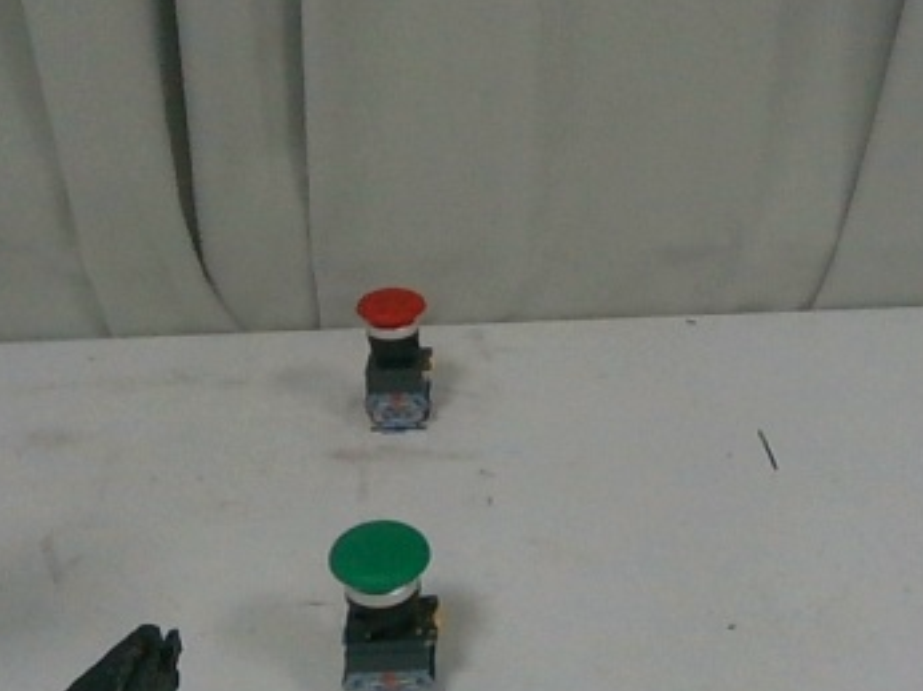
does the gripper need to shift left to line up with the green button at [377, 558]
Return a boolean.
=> true
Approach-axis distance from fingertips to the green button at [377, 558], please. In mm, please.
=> about 239 millimeters
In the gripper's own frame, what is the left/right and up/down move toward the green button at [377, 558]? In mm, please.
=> left: 48 millimeters; down: 185 millimeters
